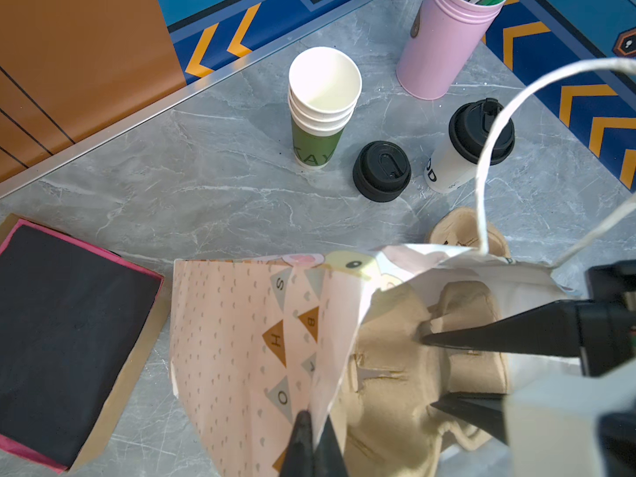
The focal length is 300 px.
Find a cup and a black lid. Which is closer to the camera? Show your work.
Cup: at (325, 80), depth: about 36.7 cm
Black lid: at (381, 168), depth: about 45.5 cm
Depths: 36.7 < 45.5
Closer to the camera: cup
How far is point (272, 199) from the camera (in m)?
0.463
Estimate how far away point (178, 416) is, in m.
0.371
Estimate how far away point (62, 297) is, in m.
0.352
